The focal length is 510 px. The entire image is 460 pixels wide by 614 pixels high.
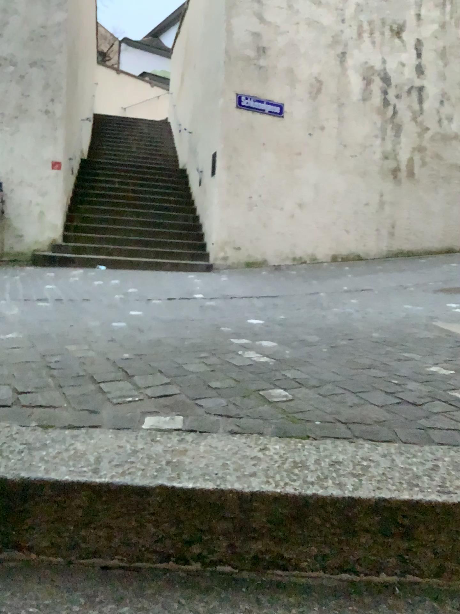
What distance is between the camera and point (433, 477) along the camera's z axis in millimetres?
1098

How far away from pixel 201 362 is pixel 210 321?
1.00 metres

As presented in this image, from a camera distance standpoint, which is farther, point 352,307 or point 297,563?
point 352,307

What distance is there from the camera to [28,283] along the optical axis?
4691 mm

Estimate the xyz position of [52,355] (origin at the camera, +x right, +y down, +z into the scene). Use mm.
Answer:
(-642, 199, 1871)

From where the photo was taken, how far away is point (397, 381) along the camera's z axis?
1835 millimetres

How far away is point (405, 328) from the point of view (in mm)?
2945

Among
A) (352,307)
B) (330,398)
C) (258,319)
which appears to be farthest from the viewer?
(352,307)

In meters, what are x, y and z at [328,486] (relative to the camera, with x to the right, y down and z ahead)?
(0.20, 0.38, 1.03)

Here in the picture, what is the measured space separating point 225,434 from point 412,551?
48 centimetres

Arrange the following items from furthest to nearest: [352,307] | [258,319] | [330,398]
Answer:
[352,307] > [258,319] > [330,398]

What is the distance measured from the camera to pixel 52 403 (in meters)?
1.40

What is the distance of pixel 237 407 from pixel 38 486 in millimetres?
592

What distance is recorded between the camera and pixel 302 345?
7.73 feet

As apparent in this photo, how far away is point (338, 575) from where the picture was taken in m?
1.02

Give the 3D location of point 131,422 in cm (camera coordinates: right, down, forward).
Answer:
(-25, 31, 131)

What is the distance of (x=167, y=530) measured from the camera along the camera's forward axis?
102 centimetres

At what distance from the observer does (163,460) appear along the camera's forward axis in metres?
1.12

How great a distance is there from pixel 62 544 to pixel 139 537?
15 cm

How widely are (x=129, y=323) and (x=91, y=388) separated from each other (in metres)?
1.14

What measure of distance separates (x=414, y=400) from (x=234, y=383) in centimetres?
57

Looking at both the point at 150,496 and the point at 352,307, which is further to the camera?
the point at 352,307
